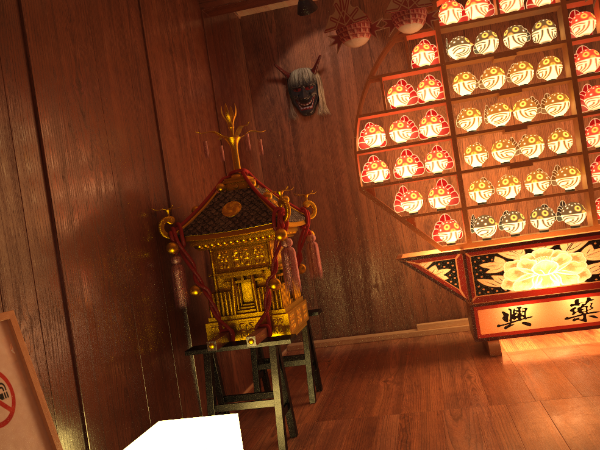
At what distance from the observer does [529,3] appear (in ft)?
10.5

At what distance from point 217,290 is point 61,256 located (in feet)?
2.75

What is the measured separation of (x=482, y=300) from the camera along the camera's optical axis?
306 cm

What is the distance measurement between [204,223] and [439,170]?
1558 millimetres

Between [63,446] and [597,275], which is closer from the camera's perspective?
[63,446]

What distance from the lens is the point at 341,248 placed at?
157 inches

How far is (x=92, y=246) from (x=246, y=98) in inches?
91.3

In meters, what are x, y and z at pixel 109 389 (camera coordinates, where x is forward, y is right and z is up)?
(1.89, -0.65, -0.56)

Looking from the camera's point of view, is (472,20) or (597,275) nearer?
(597,275)

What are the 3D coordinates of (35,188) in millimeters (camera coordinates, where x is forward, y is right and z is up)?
(1692, -796, 109)

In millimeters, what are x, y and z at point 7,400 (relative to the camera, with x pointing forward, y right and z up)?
(1346, -697, -420)

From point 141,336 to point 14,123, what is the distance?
905 millimetres

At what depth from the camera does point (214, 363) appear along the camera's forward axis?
7.63 ft

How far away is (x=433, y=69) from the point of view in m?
3.27

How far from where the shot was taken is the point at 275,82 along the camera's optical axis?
13.4ft

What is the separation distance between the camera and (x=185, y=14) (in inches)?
121

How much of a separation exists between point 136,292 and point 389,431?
1.17 meters

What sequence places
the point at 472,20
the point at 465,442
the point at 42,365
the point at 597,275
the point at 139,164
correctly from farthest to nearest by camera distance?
the point at 472,20 → the point at 597,275 → the point at 139,164 → the point at 465,442 → the point at 42,365

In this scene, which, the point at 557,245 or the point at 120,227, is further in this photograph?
the point at 557,245

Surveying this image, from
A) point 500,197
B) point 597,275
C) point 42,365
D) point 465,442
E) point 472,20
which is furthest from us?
point 500,197

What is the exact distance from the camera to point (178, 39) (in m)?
2.93

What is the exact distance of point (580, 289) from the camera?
2.94 meters

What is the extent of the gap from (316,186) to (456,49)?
1406mm
